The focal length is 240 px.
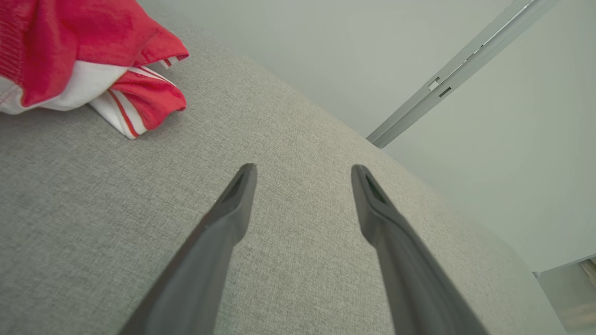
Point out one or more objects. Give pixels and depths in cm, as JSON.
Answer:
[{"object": "garment", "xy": [80, 50], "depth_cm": 13.8}]

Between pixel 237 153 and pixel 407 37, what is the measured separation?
22.20 inches

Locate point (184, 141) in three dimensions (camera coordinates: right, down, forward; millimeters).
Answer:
(-96, -22, 197)

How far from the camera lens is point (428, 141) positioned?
738 millimetres

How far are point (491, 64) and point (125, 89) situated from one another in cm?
76.7

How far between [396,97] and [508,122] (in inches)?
12.88

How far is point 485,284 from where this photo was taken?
343 mm

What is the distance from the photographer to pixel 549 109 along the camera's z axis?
0.62m

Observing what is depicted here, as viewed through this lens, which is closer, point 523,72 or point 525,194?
point 523,72

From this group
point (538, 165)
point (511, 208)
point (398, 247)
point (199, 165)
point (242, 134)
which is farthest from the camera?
point (511, 208)

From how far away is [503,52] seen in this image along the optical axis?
0.56 meters

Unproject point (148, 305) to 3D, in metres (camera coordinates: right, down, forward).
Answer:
(-0.034, 0.032, 0.053)

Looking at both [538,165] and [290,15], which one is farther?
[538,165]

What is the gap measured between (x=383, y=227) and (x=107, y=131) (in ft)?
0.63

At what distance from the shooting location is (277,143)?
0.865 feet

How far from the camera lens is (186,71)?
0.25 meters

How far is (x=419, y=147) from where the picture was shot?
75.6 centimetres

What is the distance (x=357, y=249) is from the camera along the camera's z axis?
0.23 meters
